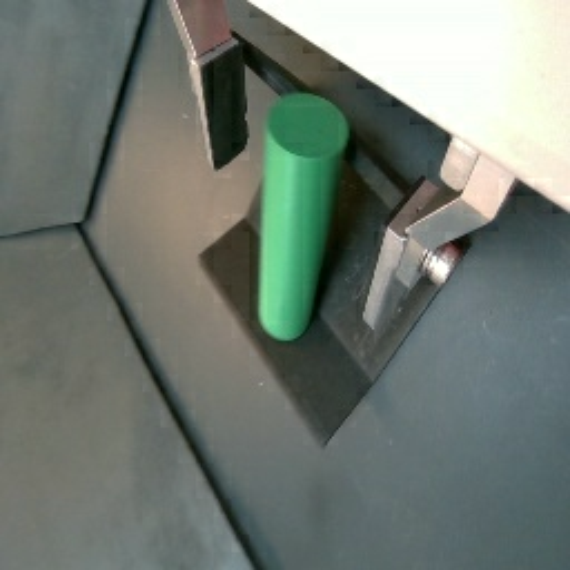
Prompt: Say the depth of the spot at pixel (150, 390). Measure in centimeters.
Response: approximately 30.8 cm

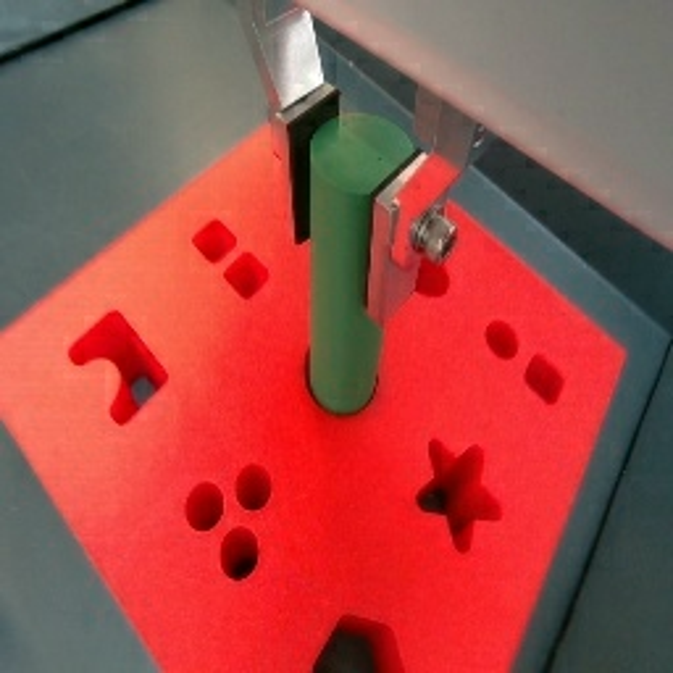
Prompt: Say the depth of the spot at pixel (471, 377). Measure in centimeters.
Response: approximately 20.3 cm

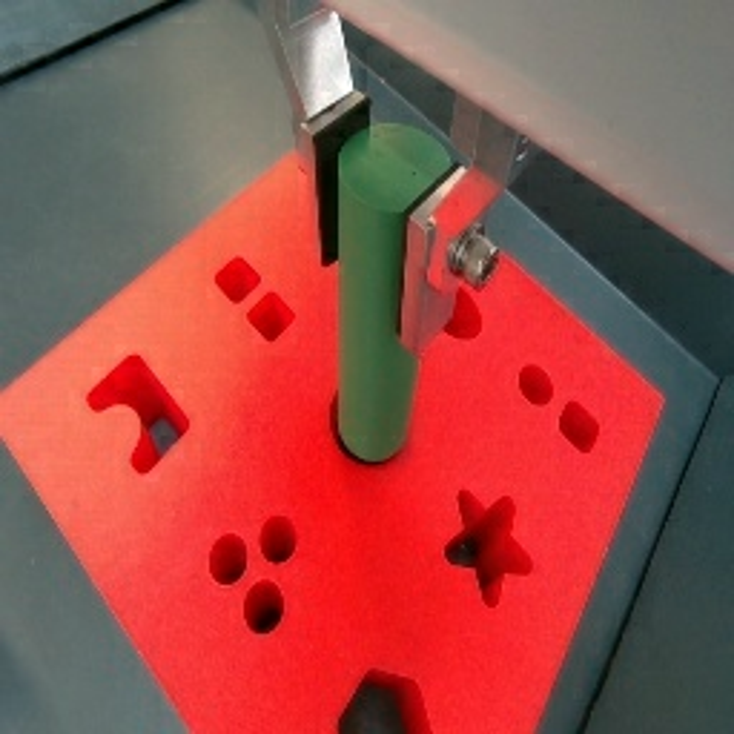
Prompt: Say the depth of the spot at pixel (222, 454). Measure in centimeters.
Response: approximately 19.2 cm

